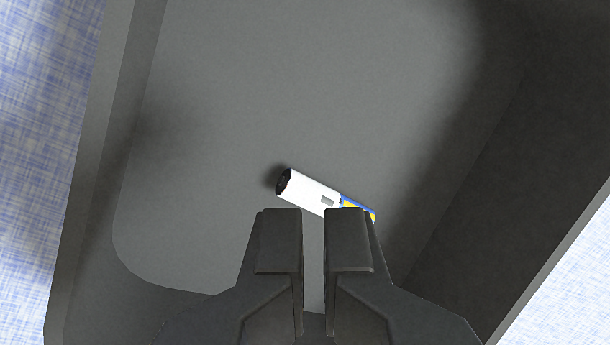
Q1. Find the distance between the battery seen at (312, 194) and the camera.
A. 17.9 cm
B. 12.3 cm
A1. A. 17.9 cm

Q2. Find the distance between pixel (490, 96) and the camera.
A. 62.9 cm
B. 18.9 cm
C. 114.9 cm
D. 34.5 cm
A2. B. 18.9 cm

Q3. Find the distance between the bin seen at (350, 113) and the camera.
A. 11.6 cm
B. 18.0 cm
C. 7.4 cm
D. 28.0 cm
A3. B. 18.0 cm

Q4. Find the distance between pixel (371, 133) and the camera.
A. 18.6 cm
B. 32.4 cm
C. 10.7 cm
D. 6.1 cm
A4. A. 18.6 cm

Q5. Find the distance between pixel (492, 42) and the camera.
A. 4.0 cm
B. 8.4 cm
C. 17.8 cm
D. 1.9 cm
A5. C. 17.8 cm

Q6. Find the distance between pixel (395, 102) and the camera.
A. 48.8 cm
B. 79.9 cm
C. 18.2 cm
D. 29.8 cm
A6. C. 18.2 cm

